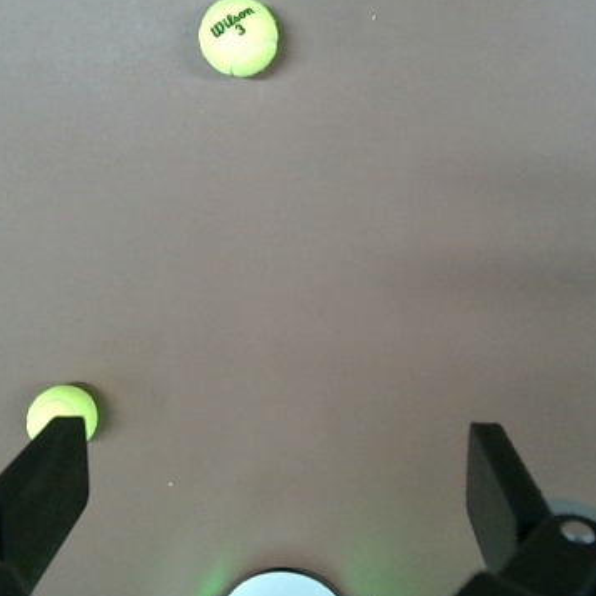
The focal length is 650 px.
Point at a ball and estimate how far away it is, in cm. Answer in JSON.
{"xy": [237, 30], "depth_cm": 54.8}
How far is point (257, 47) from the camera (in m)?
0.56
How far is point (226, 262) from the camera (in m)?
0.65
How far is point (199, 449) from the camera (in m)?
0.69
